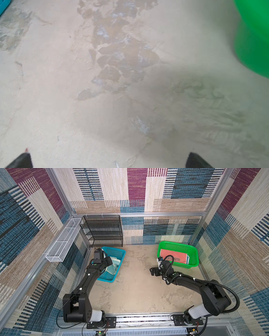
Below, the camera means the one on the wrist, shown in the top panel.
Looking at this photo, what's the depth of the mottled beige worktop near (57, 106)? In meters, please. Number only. 0.203
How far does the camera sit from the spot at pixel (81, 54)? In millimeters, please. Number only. 221
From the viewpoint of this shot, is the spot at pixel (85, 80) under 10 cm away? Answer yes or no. no
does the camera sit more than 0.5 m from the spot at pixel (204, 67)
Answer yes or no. no
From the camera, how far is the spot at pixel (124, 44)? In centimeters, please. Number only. 21.8
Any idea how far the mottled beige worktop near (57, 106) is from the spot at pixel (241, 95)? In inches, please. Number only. 8.5
